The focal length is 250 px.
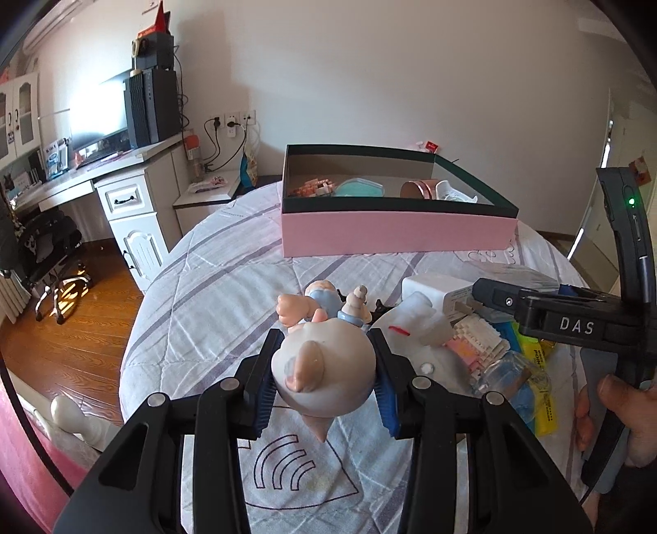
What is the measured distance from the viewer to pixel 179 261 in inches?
8.95

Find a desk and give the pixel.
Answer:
(103, 181)

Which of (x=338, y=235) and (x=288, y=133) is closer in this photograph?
(x=338, y=235)

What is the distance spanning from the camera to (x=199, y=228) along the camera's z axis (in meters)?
0.28

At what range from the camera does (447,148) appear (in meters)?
1.34

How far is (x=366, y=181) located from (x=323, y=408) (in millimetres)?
262

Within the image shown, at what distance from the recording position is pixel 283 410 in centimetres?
12.4

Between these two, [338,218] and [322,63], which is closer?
[338,218]

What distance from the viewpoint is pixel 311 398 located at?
79 mm

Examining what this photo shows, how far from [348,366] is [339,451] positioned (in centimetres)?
6.6

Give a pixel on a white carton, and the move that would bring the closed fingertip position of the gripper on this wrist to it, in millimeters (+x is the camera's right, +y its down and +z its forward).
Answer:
[435, 290], offset (77, -21, 29)

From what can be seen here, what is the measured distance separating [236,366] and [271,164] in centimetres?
138.0

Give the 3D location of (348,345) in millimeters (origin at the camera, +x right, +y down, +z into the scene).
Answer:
(9, 26, 85)

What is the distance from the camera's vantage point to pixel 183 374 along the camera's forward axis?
0.444 ft

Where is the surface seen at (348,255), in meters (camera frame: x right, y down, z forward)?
(0.025, -0.014, 0.245)

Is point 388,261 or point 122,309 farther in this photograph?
point 122,309

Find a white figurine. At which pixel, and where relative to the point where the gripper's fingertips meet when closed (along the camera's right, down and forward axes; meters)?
(419, 341), offset (0.051, 0.002, -0.009)

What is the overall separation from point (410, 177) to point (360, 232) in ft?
0.93

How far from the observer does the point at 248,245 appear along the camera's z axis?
25.0 cm

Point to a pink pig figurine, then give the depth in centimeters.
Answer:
(325,370), 8.0 centimeters

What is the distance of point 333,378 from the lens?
3.15 inches
